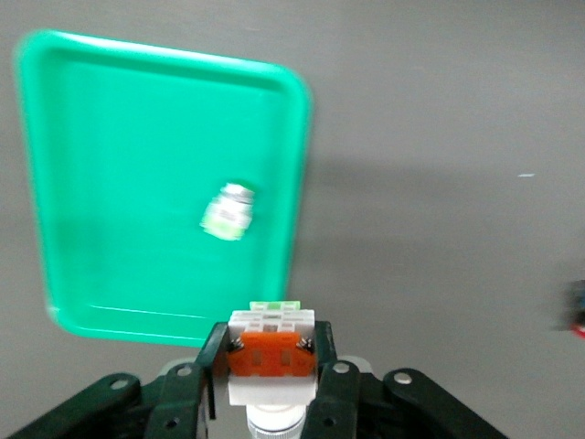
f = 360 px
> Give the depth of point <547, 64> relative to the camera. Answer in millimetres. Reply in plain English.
The image puts point <547, 64> at a depth of 357 millimeters.
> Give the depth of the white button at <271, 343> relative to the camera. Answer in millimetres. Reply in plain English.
The image puts the white button at <271, 343> at a depth of 148 millimeters.
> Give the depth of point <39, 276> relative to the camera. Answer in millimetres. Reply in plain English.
The image puts point <39, 276> at a depth of 423 millimeters.
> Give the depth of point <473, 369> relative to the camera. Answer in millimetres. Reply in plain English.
The image puts point <473, 369> at a depth of 506 millimeters.
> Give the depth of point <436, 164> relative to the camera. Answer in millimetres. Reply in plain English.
The image puts point <436, 164> at a depth of 391 millimeters.
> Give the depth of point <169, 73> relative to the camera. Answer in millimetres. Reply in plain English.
The image puts point <169, 73> at a depth of 344 millimeters.
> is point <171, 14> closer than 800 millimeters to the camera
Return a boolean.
true
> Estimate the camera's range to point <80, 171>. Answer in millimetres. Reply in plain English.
Looking through the camera, point <80, 171> is about 377 millimeters away.
